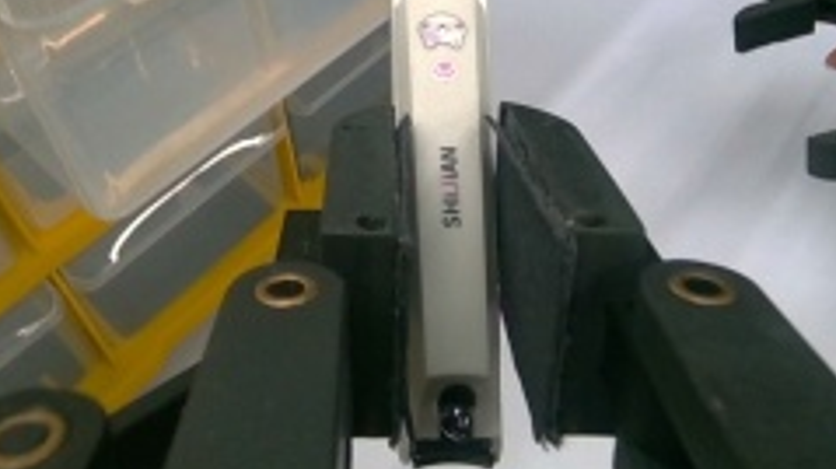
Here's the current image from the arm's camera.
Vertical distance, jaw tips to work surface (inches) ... 10
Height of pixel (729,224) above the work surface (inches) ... 0
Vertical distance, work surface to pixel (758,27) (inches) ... 4
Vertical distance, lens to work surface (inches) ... 14
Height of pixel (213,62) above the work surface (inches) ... 9
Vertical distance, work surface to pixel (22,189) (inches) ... 6
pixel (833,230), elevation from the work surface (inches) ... 0
